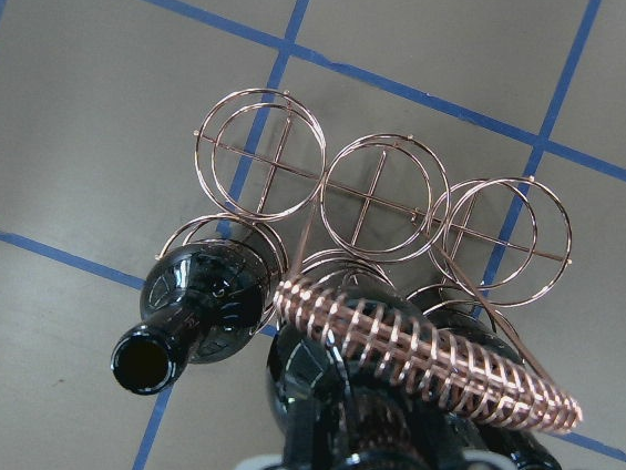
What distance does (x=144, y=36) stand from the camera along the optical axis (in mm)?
444

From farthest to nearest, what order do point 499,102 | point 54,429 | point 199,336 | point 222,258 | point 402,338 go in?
point 54,429, point 499,102, point 222,258, point 199,336, point 402,338

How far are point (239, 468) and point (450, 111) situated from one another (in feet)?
1.269

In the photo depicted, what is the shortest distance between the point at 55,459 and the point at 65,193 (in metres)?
0.248

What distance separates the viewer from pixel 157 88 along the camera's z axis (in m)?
0.448

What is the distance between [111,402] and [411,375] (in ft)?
1.343

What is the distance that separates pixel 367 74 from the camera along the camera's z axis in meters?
0.441

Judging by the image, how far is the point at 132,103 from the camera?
449mm

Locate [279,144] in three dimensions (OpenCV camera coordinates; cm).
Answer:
(-2.9, -7.9, 44.7)

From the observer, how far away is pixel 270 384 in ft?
0.660

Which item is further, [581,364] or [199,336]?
[581,364]

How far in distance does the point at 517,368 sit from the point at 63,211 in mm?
421

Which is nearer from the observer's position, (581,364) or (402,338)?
(402,338)

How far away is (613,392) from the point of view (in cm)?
46.0

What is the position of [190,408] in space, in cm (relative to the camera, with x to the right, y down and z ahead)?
(-11.3, 15.9, 47.3)

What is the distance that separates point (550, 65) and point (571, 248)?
16.1 cm

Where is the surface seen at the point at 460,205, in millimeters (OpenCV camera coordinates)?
(128, -25, 440)

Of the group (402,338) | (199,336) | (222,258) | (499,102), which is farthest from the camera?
(499,102)

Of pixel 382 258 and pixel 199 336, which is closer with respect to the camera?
pixel 199 336

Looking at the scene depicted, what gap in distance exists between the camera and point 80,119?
45.2cm

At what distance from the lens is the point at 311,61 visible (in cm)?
44.2

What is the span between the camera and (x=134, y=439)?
18.81 inches

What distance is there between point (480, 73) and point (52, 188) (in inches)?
15.23
